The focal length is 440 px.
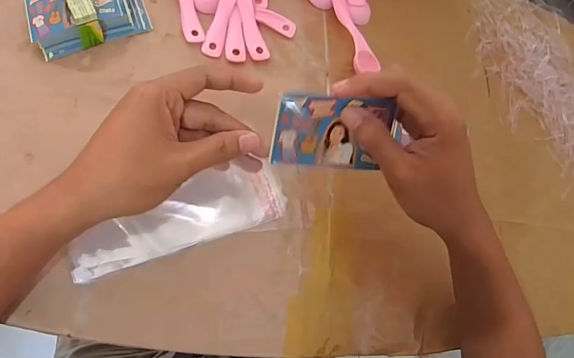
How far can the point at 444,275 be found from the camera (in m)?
0.426

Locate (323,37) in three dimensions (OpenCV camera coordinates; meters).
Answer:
(0.043, -0.147, 0.446)

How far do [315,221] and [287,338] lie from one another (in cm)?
10.5

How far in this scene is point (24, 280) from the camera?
0.261 metres

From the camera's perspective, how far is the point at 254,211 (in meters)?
0.375

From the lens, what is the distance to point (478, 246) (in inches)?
12.48

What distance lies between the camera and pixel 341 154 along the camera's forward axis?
32.8 cm

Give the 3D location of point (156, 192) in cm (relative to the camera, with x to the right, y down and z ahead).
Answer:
(-8.5, 0.9, 27.8)

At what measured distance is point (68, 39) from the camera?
353mm

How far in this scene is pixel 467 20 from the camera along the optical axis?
0.525m

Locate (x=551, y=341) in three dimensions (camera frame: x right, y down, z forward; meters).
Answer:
(0.364, 0.208, 0.475)

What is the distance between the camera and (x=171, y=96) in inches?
11.00

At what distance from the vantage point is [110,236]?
0.334 m
